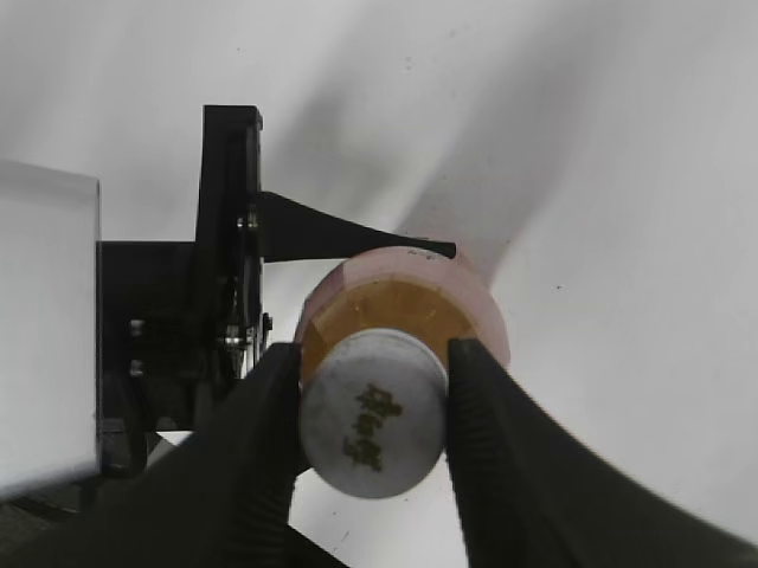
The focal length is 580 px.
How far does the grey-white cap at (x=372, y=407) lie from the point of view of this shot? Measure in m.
0.11 m

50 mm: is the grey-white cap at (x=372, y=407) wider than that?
no

